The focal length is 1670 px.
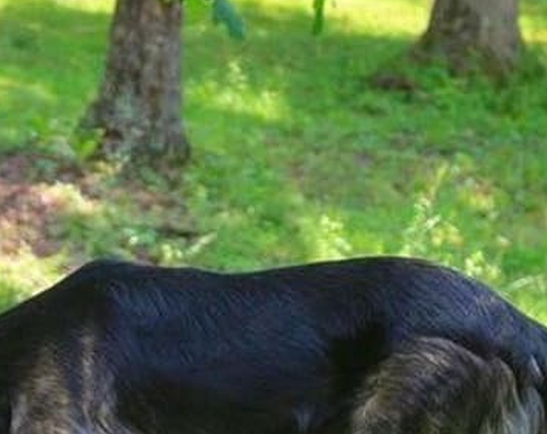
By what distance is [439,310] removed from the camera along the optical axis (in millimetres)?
4573

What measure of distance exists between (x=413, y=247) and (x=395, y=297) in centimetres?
777

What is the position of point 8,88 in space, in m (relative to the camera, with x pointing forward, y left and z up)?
(16.44, 2.60, 1.27)

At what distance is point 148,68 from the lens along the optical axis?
45.7 feet

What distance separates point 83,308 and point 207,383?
427mm

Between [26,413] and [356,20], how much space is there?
58.8ft

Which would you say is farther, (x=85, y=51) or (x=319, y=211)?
(x=85, y=51)

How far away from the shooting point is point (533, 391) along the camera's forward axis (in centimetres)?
464

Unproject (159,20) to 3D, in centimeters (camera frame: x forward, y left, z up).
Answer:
(1386, 94, 161)

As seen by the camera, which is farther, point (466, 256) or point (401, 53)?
point (401, 53)

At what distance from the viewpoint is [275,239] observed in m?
13.2

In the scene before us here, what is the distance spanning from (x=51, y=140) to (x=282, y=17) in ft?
26.0

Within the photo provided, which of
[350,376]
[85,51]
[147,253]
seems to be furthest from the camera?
[85,51]

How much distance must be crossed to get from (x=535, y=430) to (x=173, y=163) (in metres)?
9.77

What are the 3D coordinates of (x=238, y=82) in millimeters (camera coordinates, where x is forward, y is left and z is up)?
(17999, 381, 1437)

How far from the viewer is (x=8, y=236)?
12.3m

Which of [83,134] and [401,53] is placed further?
[401,53]

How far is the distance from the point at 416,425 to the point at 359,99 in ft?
45.0

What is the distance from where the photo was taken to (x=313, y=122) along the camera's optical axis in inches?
667

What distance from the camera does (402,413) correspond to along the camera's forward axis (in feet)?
14.7

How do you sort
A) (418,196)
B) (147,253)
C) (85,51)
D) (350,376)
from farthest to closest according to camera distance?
(85,51) > (418,196) > (147,253) > (350,376)

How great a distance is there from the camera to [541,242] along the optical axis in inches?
556

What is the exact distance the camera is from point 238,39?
22.9ft
